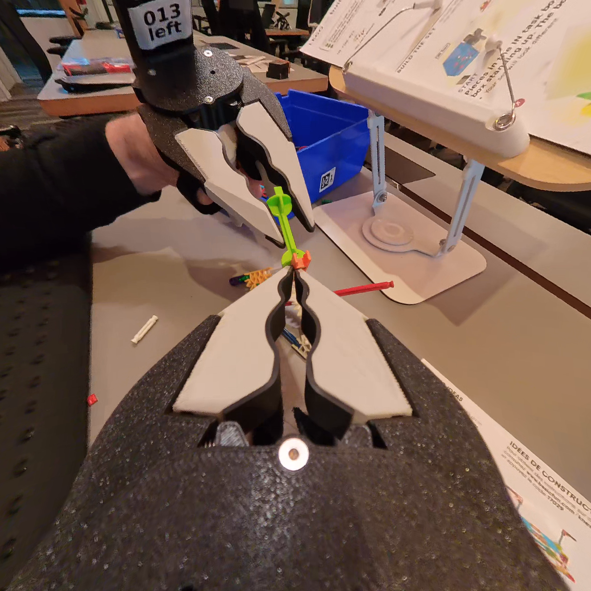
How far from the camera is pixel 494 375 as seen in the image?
0.778 ft

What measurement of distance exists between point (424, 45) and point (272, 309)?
31.1cm

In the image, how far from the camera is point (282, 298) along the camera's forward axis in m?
0.11

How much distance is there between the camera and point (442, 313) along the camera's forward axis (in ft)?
0.93

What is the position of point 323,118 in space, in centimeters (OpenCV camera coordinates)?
(5.5, -35.1, 49.3)

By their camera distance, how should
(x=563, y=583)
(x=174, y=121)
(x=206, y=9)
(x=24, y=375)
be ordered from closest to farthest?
(x=563, y=583) < (x=174, y=121) < (x=24, y=375) < (x=206, y=9)

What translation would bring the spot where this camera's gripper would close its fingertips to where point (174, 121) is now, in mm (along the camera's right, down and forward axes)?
(-83, -104, 17)

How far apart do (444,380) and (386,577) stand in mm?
231

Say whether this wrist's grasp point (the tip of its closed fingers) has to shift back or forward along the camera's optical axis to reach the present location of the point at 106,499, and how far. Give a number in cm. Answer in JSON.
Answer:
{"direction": "back", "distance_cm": 10.5}

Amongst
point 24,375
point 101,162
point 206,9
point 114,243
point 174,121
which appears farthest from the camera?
point 206,9

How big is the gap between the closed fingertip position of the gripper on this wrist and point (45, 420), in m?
0.22

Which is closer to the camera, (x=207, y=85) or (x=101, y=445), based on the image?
(x=101, y=445)

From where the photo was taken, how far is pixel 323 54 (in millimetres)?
331

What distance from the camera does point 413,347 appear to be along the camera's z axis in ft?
0.84

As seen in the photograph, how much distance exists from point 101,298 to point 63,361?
89mm

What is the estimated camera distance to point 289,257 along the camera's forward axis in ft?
0.51

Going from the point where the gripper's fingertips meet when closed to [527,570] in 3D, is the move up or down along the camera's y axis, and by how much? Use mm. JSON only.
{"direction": "down", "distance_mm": 59}

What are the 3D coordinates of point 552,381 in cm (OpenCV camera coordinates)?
(24.2, 8.2, 23.4)

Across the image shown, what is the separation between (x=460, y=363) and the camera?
0.801 ft

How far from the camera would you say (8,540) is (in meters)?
0.14

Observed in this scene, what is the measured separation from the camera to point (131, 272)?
1.029 feet

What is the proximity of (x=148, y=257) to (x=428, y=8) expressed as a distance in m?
0.41

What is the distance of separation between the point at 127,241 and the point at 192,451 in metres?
0.39

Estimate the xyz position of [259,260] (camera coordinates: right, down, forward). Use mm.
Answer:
(-48, -47, 334)

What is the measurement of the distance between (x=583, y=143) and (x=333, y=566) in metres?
0.24

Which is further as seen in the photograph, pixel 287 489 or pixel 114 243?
pixel 114 243

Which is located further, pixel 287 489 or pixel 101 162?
pixel 101 162
